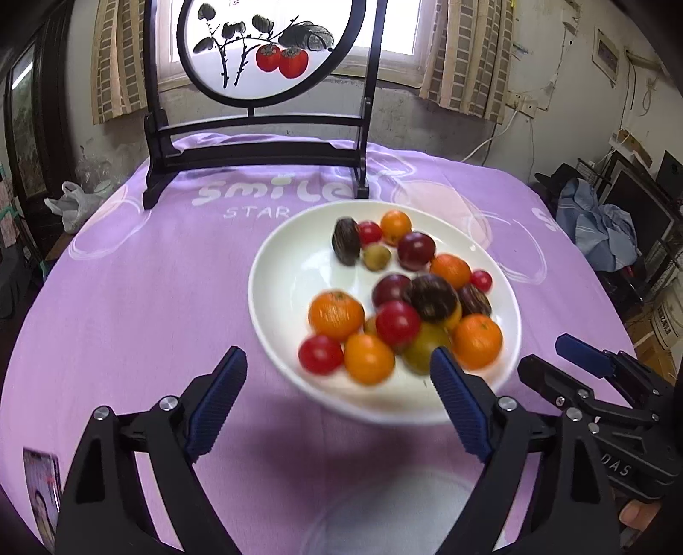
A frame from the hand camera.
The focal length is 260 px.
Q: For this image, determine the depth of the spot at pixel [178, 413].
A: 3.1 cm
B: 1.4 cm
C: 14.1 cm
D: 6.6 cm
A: D
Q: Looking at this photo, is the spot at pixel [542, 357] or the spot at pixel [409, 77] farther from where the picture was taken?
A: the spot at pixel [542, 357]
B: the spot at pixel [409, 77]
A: B
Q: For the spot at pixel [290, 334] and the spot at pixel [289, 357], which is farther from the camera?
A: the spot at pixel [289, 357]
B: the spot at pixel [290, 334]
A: B
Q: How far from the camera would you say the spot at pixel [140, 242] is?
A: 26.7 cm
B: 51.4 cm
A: A
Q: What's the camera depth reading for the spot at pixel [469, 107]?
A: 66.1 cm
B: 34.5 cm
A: A
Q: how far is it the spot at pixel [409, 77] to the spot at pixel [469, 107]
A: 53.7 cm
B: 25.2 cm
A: B
